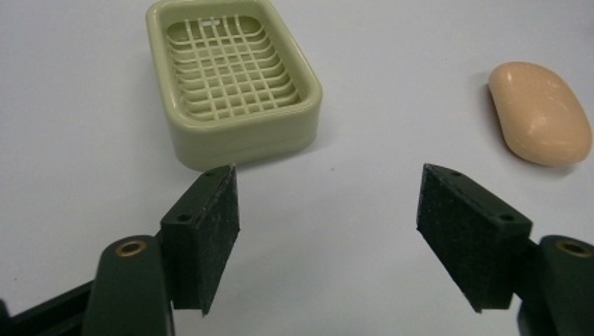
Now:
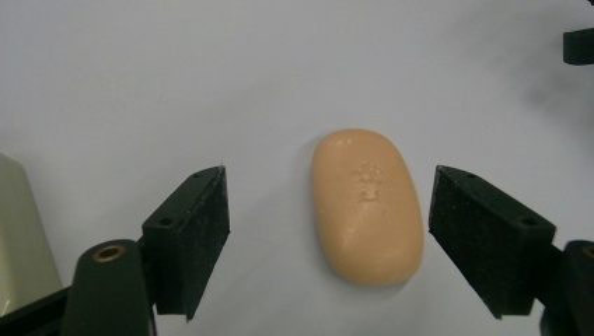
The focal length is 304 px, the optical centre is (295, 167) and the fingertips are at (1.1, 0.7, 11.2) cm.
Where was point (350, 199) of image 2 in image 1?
[536, 97]
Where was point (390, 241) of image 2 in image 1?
[569, 129]
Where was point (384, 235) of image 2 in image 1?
[565, 124]
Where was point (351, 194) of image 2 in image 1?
[535, 94]
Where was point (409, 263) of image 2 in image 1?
[581, 149]
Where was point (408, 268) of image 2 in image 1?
[579, 152]
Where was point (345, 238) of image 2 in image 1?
[532, 124]
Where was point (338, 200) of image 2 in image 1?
[525, 97]
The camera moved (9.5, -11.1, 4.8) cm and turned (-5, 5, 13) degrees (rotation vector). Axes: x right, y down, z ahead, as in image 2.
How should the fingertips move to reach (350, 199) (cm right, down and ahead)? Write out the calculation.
Match in image 1: (536, 97)
Lens distortion: small
With the camera's turn undone = (536, 97) rotated by (5, -5, -13) degrees = (479, 25)
Disparity in y = 25 − 199 = -174 px
Pixels from centre = 25 − 167 = -142 px
Depth = (focal length × move down − pixels from centre × move ahead) / disparity = (304 × (-11.1) − (-142) × 4.8) / (-174) = (-3374.4 − (-681.6)) / (-174) = -2692.8 / (-174) = 15.5 cm
Right of the camera = (x − centre x) × depth / focal length = (350 − 295) × 15.5 / 304 = 2.8 cm
Down from the camera = (y − centre y) × depth / focal length = (199 − 167) × 15.5 / 304 = 1.6 cm
Offset = (right, down, depth) − fingertips = (2.8, 1.6, 15.5) − (1.1, 0.7, 11.2) = (1.7, 0.9, 4.3) cm
Is that point where the fingertips would close? no
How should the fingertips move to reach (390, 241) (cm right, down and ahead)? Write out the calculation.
Match in image 1: (569, 129)
Lens distortion: small
With the camera's turn undone = (569, 129) rotated by (5, -5, -13) degrees = (513, 50)
Disparity in y = 50 − 241 = -191 px
Pixels from centre = 50 − 167 = -117 px
Depth = (focal length × move down − pixels from centre × move ahead) / disparity = (304 × (-11.1) − (-117) × 4.8) / (-191) = (-3374.4 − (-561.6)) / (-191) = -2812.8 / (-191) = 14.7 cm
Right of the camera = (x − centre x) × depth / focal length = (390 − 295) × 14.7 / 304 = 4.6 cm
Down from the camera = (y − centre y) × depth / focal length = (241 − 167) × 14.7 / 304 = 3.6 cm
Offset = (right, down, depth) − fingertips = (4.6, 3.6, 14.7) − (1.1, 0.7, 11.2) = (3.5, 2.9, 3.5) cm
Is that point where the fingertips would close? no
